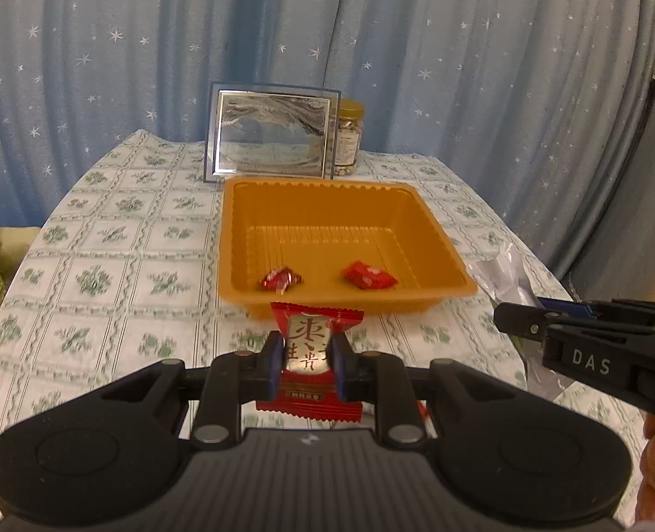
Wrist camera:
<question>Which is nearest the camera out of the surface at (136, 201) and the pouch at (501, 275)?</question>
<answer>The pouch at (501, 275)</answer>
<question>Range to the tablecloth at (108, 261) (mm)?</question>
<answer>~353 millimetres</answer>
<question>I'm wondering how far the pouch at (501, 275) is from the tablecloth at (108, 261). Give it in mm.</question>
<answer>~421 millimetres</answer>
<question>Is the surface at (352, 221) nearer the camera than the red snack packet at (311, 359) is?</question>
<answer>Nope</answer>
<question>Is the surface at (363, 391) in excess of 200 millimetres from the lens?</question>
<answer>Nope</answer>
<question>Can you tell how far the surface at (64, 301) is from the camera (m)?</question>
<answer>~0.295 metres</answer>
